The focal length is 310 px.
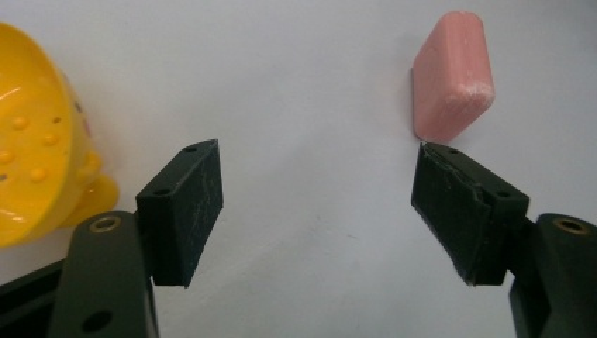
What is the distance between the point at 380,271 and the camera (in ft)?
0.580

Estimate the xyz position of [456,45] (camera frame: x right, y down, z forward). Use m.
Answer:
(0.099, -0.077, 0.190)

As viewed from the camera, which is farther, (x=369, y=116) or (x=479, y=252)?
(x=369, y=116)

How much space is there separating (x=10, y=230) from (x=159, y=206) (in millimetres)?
121

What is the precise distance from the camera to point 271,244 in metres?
0.177

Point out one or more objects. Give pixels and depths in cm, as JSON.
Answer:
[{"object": "pink bar", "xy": [452, 78], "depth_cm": 18.0}]

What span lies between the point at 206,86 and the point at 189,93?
0.013 m

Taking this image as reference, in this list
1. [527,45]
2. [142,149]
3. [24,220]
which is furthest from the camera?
[527,45]

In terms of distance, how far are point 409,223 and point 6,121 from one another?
23.8 cm

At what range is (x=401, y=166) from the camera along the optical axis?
0.684 feet

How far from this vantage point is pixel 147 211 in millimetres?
75

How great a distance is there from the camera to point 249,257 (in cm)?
17.3

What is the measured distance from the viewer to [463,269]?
0.082 metres

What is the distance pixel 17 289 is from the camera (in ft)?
0.202

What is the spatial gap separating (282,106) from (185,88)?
71 mm

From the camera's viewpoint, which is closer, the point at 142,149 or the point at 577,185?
the point at 142,149

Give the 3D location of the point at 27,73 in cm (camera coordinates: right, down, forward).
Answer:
(-15.1, -5.3, 16.9)

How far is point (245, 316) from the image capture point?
0.524 ft
